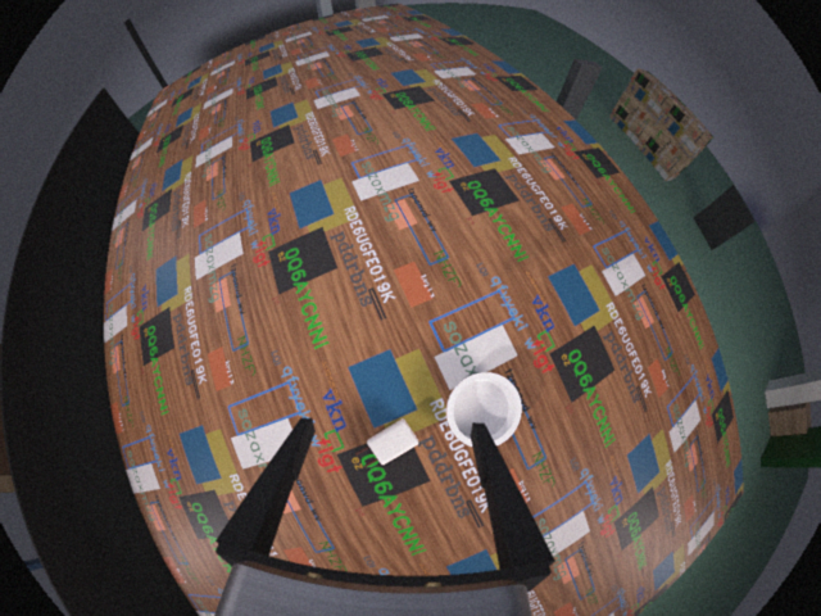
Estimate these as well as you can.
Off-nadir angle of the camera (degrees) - 17 degrees
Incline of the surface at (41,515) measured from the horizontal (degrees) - 90 degrees
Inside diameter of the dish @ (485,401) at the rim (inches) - 2 inches
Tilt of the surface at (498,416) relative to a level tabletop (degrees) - 1 degree
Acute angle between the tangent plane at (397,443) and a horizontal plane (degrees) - 0 degrees
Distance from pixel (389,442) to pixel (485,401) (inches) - 3 inches
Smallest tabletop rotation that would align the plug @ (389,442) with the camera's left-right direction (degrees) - 33 degrees
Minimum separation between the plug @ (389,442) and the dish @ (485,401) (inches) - 1 inch
